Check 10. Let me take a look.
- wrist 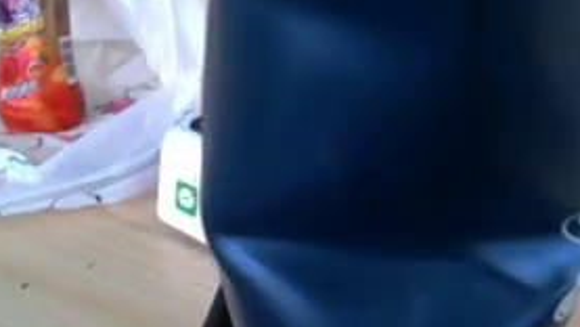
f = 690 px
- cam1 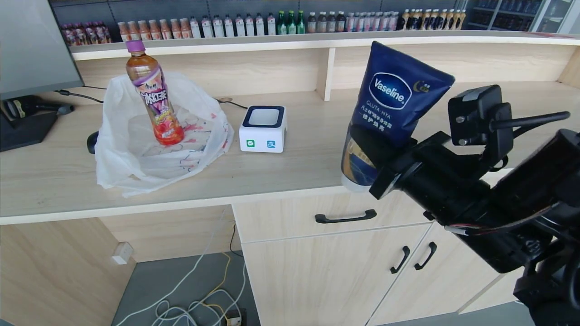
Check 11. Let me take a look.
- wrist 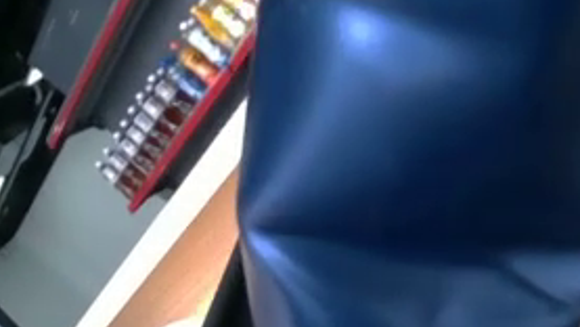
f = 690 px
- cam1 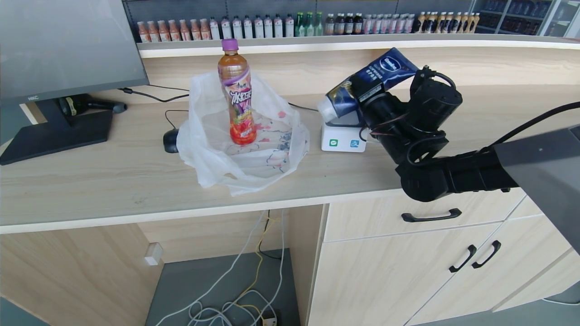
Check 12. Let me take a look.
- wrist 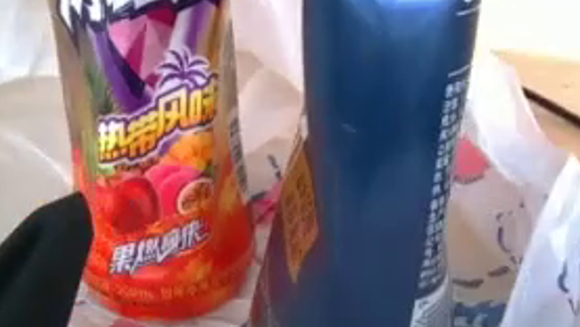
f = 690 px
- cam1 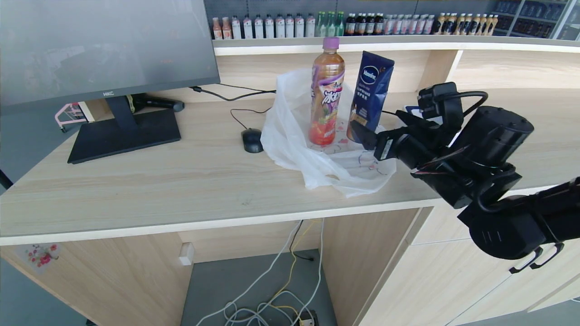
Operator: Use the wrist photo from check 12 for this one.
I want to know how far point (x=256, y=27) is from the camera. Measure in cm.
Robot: about 29.6 cm
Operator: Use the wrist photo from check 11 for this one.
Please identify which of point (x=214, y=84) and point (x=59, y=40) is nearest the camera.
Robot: point (x=214, y=84)
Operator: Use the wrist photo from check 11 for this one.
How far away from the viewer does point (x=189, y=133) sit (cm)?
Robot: about 242.2 cm
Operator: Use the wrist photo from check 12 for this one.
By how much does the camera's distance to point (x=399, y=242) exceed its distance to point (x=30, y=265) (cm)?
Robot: about 3.6 cm
